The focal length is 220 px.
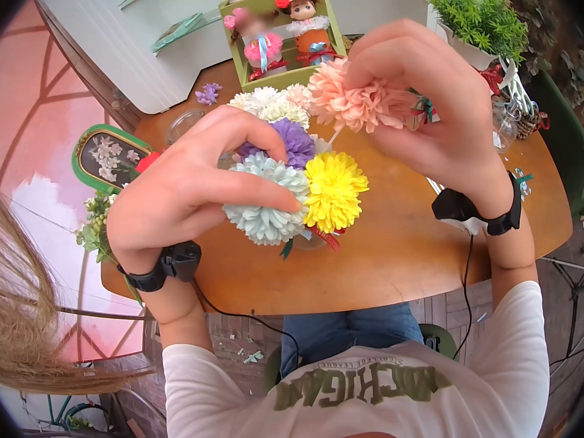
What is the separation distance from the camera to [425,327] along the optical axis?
0.540m

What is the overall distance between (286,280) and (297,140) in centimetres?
21.6

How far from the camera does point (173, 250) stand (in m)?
0.197

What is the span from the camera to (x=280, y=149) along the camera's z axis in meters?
0.153

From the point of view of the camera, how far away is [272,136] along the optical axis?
145 mm

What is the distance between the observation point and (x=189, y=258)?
200 millimetres

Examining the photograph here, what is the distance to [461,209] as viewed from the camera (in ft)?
0.556

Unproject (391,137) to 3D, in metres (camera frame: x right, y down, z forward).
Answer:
(0.058, -0.047, 0.115)

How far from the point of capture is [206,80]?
0.634 m

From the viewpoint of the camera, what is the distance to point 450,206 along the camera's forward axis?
18.0cm

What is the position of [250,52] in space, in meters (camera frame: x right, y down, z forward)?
(-0.073, -0.290, 0.307)

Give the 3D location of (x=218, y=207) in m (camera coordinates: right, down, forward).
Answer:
(-0.054, -0.008, 0.158)

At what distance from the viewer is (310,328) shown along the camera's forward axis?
53.1cm
